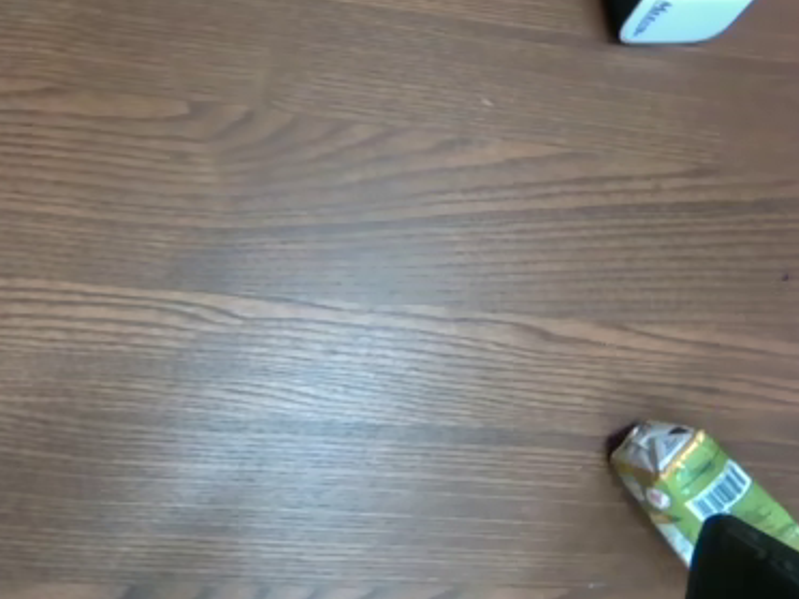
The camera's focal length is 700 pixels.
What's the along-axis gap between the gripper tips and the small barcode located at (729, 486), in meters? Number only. 0.226
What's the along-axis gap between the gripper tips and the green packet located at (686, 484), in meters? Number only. 0.227
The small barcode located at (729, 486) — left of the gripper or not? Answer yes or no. no
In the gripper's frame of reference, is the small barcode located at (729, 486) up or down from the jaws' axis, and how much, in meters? down by 0.182
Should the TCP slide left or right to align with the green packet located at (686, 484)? right
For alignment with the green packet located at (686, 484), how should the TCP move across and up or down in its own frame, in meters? right by 0.205 and down by 0.181
